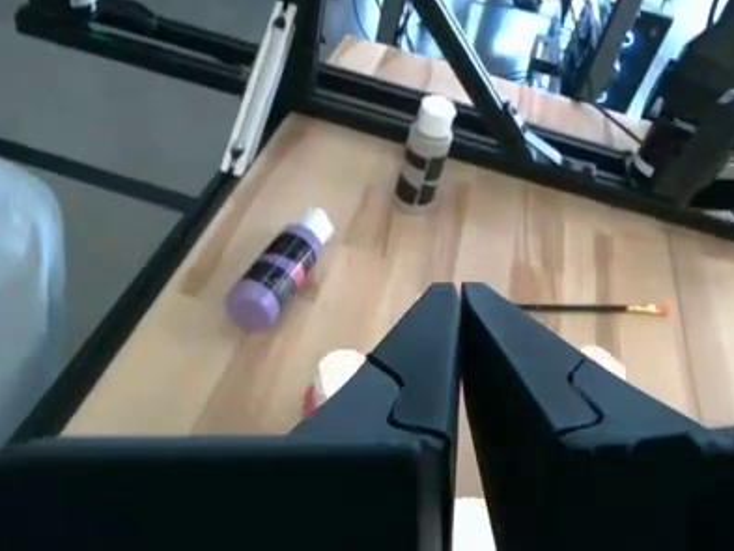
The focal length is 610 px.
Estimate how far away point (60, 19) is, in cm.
57.8
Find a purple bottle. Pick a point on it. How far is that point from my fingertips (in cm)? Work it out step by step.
Where the fingertips would meet: at (473, 313), depth ≈ 10.9 cm
Purple bottle: at (273, 279), depth ≈ 38.8 cm
Forward = object depth - fingertip depth = 38.8 - 10.9 = 27.9 cm
Right of the fingertips ≈ -10.0 cm
Down from the fingertips ≈ 2.6 cm
Total distance = √(forward² + right² + down²) = √(27.9² + (-10.0)² + 2.6²) = 29.8 cm
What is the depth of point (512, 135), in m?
0.56
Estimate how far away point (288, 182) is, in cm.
51.0
